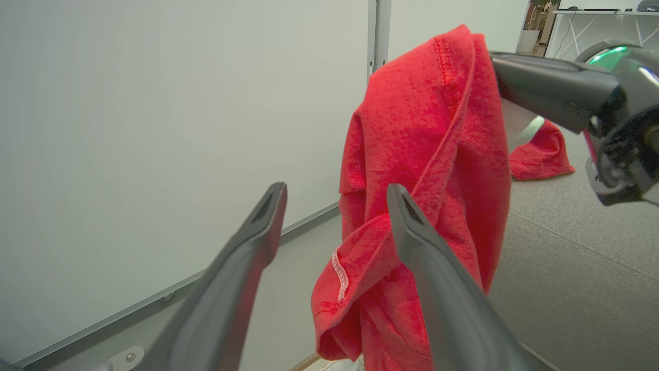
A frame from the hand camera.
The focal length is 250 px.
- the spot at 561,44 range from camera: 298 cm
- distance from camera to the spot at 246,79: 52 cm
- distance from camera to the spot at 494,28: 104 cm
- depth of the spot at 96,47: 36 cm
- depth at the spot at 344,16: 61 cm
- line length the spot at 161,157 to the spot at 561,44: 438 cm
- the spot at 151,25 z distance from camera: 39 cm
